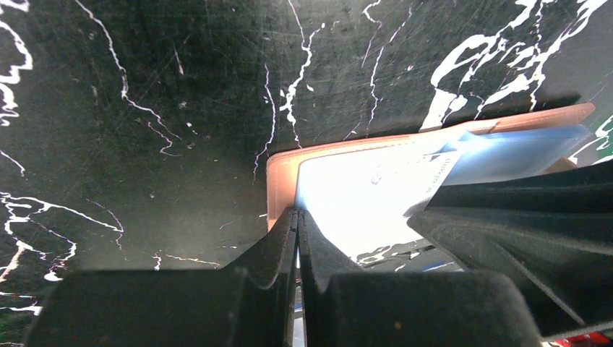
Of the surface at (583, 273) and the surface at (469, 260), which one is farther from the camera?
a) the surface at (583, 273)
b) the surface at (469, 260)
b
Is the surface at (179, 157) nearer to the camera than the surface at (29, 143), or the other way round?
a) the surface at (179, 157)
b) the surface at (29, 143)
b
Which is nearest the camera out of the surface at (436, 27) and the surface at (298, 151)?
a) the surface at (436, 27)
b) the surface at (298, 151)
a
